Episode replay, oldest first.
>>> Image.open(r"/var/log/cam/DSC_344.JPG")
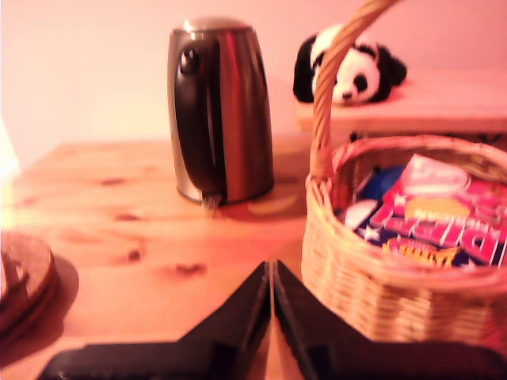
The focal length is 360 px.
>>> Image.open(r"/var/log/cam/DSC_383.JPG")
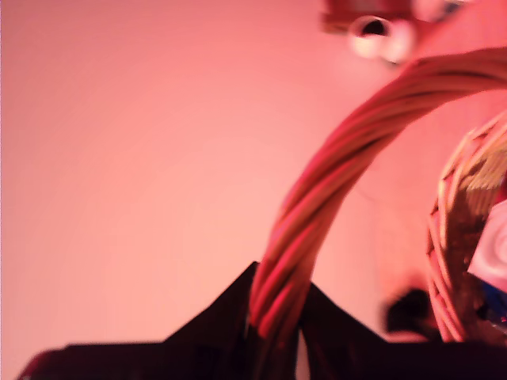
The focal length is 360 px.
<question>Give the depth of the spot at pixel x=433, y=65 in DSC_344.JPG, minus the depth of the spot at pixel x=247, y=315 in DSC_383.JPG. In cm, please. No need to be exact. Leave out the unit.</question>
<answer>59</answer>
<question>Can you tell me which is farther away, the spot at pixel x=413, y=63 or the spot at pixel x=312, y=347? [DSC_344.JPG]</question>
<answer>spot at pixel x=413, y=63</answer>
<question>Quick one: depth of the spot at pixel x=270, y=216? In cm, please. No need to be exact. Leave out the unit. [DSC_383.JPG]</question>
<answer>63</answer>
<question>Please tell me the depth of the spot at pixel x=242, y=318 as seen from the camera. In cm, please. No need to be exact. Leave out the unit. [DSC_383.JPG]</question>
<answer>9</answer>
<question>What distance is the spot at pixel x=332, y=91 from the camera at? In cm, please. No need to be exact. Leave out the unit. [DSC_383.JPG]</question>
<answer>74</answer>
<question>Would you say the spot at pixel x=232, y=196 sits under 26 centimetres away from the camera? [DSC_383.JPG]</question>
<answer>no</answer>
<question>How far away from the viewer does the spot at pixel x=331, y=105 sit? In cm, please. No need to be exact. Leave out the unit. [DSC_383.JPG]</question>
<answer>73</answer>
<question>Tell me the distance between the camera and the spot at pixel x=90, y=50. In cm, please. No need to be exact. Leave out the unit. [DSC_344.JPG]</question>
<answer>63</answer>
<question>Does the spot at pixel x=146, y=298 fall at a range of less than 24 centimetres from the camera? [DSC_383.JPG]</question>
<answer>no</answer>
